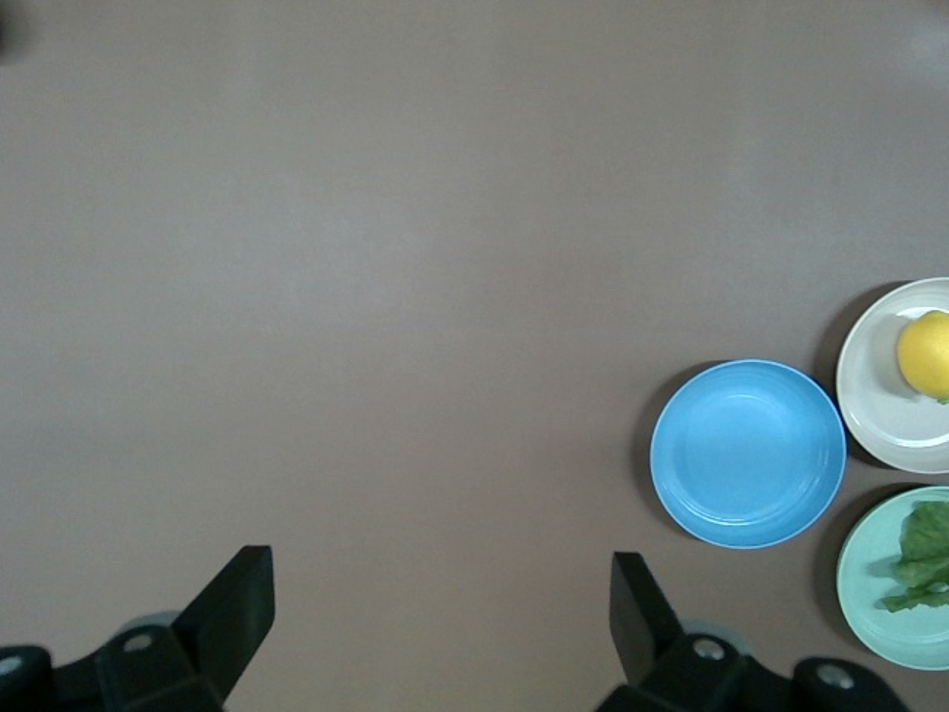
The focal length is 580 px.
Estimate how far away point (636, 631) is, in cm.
12.4
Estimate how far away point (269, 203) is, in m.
0.600
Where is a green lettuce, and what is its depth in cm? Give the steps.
Position in the image: (921, 570)
Edge pixels: (914, 508), (914, 605)
Size in the image = 605 - 508 = 97 px
Actual size ≈ 10.3 cm
Distance from the camera = focal length × actual size / size in the image = 580 × 10.3 / 97 = 61.6 cm
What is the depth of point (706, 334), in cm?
59.5
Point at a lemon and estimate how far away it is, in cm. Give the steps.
Position in the image: (924, 337)
Edge pixels: (923, 316), (923, 393)
Size in the image = 393 - 316 = 77 px
Actual size ≈ 7.6 cm
Distance from the camera = focal length × actual size / size in the image = 580 × 7.6 / 77 = 57.2 cm
